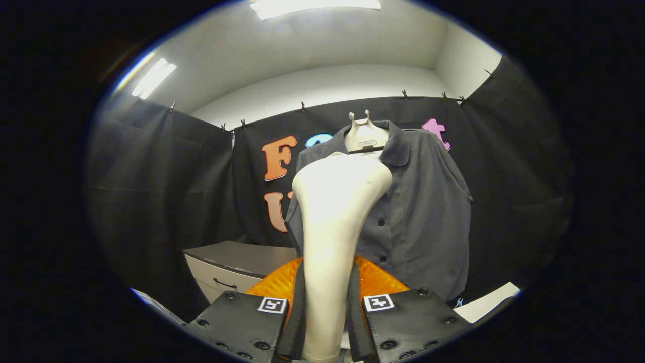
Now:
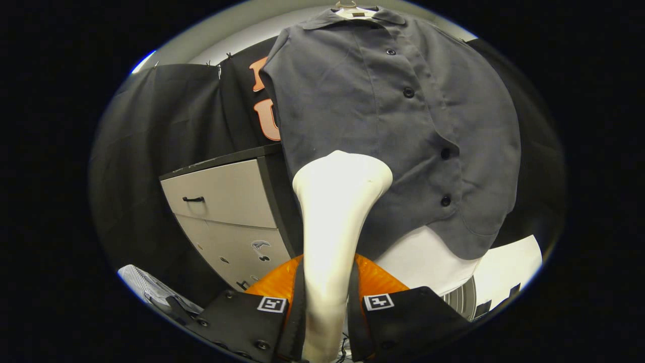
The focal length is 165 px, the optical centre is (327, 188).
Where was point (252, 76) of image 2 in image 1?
[264, 160]
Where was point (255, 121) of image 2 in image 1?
[263, 209]
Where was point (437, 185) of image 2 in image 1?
hidden
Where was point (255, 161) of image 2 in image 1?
hidden
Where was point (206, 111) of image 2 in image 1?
[220, 187]
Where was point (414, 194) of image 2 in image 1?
hidden
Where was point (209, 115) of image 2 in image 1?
[222, 191]
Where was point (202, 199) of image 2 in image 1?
[233, 291]
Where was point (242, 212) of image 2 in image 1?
hidden
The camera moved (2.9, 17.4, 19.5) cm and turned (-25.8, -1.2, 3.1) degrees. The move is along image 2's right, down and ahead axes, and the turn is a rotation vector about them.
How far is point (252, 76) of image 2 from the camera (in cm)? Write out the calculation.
Match in image 1: (264, 160)
Lens distortion: too large to triangulate
Estimated depth ≈ 77.7 cm
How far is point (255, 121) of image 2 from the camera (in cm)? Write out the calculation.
Match in image 1: (263, 209)
Lens distortion: too large to triangulate
Estimated depth ≈ 93.6 cm
